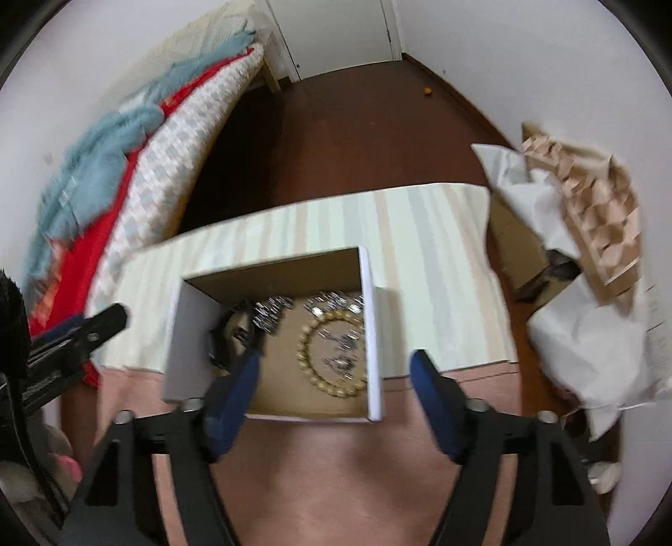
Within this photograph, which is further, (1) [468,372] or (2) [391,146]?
(2) [391,146]

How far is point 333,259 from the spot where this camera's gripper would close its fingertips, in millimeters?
92

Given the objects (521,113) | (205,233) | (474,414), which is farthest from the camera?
(521,113)

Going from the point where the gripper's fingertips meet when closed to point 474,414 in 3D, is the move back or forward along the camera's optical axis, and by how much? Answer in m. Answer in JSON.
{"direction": "back", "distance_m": 0.063}

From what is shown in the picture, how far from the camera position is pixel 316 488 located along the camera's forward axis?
179 mm

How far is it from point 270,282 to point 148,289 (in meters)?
0.259

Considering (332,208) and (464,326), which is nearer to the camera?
(464,326)

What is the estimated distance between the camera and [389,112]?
43.65 inches

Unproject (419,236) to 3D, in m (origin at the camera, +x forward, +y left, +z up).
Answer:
(0.260, -0.090, 0.052)

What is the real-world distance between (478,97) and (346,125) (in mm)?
685

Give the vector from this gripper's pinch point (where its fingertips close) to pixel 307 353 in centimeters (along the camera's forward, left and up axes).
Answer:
(10.4, 2.5, -2.6)

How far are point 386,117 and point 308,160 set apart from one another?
476 mm

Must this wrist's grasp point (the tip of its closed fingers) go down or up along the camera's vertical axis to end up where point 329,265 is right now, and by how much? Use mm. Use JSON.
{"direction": "up", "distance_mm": 53}

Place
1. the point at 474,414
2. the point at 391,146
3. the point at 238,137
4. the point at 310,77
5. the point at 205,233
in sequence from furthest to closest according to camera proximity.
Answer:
the point at 310,77
the point at 238,137
the point at 391,146
the point at 205,233
the point at 474,414

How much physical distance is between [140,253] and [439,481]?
589 mm

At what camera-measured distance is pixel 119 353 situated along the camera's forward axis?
30.3 centimetres

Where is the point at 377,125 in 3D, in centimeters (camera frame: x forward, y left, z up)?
(107.2, -21.1, 77.9)

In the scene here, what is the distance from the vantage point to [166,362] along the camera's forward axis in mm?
187

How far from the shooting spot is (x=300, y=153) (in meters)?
1.099

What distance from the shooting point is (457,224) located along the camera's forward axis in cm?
25.4

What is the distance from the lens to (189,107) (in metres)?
0.665

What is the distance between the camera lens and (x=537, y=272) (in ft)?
1.483

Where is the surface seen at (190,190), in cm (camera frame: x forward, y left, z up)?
(58.5, 38.5, 25.5)

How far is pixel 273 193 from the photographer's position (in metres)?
1.012

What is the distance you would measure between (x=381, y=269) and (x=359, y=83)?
175.6cm

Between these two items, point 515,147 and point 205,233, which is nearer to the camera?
point 205,233

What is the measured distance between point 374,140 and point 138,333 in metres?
1.121
